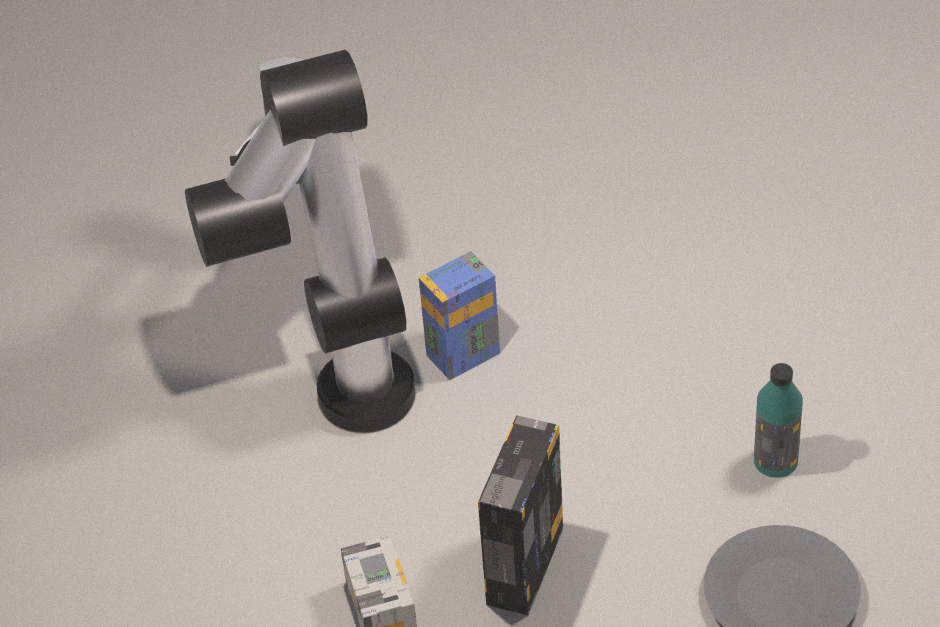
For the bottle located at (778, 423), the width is 0.06 m.
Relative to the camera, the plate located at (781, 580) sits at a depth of 2.98 m.
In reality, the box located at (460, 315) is 0.11 m wide.
